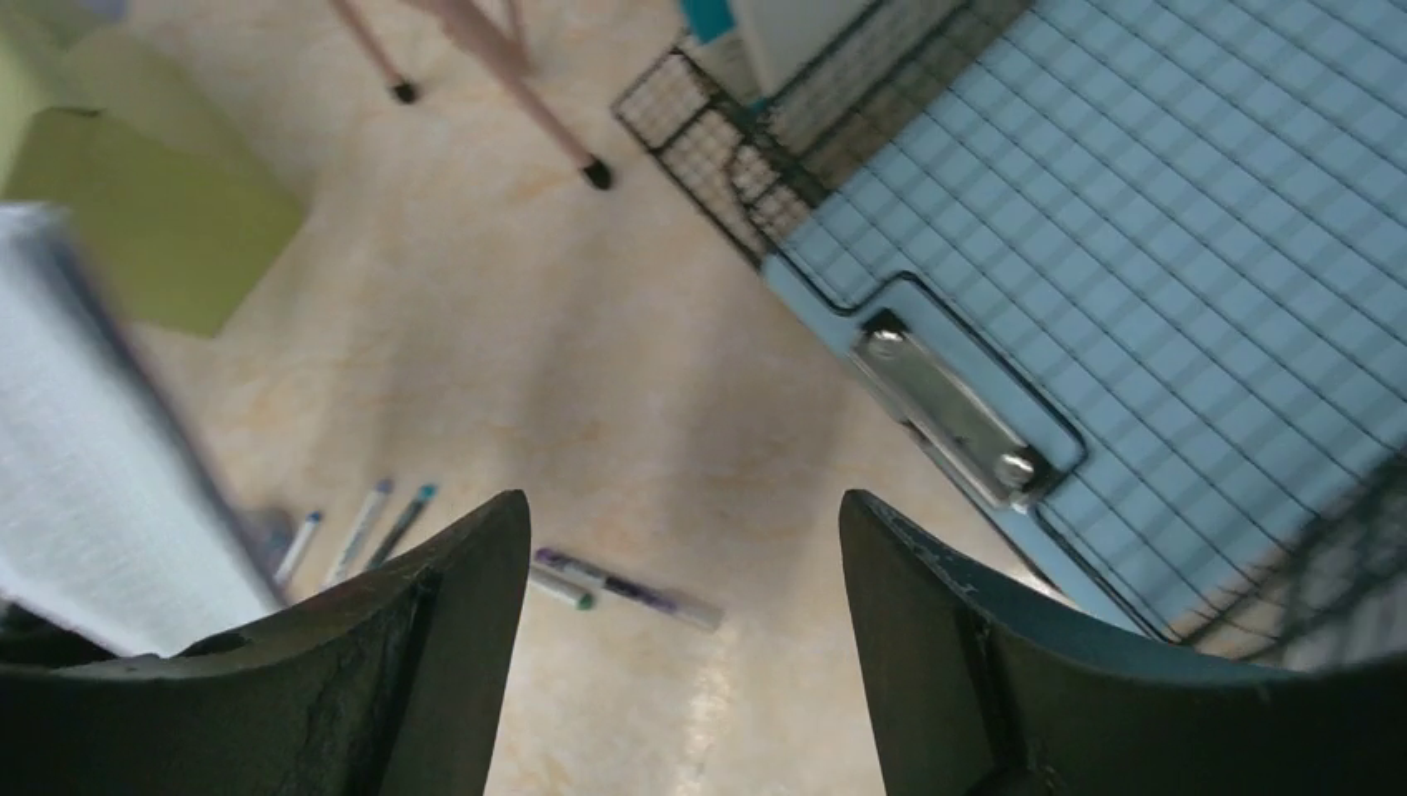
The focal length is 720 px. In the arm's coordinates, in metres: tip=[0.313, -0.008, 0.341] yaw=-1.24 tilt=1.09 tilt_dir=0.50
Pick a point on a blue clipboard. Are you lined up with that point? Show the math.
Blue clipboard: pixel (1162, 249)
Going straight down, the gripper lands at: (853, 528)
Offset right in the picture ≈ 0.141 m
Offset up in the picture ≈ 0.104 m
Picture right, in the arm's axes = (cos(yaw), sin(yaw)) = (cos(-1.24), sin(-1.24)) = (0.325, -0.946)
Picture up, in the arm's axes = (-sin(yaw), cos(yaw)) = (0.946, 0.325)
Move = offset right × picture right + offset up × picture up = 0.141 × (0.325, -0.946) + 0.104 × (0.946, 0.325) = (0.144, -0.100) m
Goal = tip + move = (0.313, -0.008) + (0.144, -0.100) = (0.457, -0.108) m
Distance to move = √(0.144² + (-0.100)²) = 0.175 m
Lined up (within 0.02 m)? 0.175 ≥ 0.02, so no
